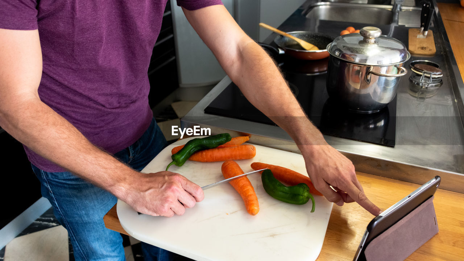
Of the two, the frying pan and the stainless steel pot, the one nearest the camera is the stainless steel pot.
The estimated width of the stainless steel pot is 0.20 m.
